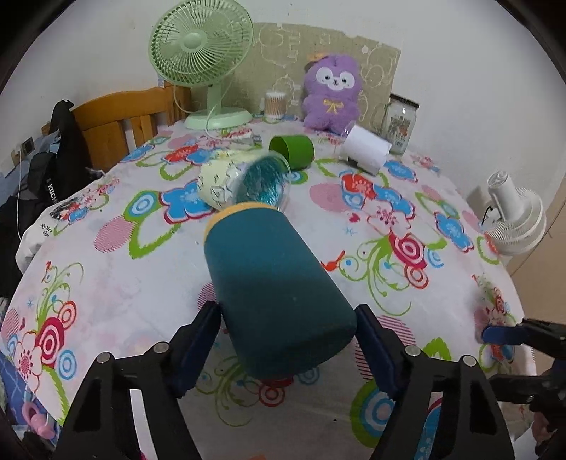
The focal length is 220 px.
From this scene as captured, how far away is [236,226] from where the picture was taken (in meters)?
0.129

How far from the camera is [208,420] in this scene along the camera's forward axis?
0.097m

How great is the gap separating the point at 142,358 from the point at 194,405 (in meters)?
0.069

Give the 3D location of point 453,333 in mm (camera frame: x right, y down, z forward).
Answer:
(159, 82, 149)

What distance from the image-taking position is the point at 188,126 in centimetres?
42.1

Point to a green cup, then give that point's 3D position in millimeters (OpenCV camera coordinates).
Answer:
(294, 150), at (12, -127, 269)

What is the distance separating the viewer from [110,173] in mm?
275

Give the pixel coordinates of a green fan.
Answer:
(202, 60)

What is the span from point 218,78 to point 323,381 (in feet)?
1.650

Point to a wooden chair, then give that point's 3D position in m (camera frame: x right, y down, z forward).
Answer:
(120, 120), at (-0.586, -0.450, 0.506)

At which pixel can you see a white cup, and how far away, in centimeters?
(364, 149), 29.7 centimeters

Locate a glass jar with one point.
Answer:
[402,124]

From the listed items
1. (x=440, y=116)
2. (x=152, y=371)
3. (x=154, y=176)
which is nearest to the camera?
(x=152, y=371)

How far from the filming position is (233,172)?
0.554ft

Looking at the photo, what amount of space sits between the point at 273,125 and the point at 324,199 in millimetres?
316

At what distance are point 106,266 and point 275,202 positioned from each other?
0.189m

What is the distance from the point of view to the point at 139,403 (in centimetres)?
9.2

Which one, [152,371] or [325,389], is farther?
[325,389]

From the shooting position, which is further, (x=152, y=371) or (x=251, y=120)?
(x=251, y=120)

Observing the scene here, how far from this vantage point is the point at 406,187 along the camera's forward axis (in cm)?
32.2

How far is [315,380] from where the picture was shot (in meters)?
0.124

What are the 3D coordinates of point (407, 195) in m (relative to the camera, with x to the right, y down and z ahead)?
(0.195, -0.083, 0.302)

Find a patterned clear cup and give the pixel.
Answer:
(244, 182)
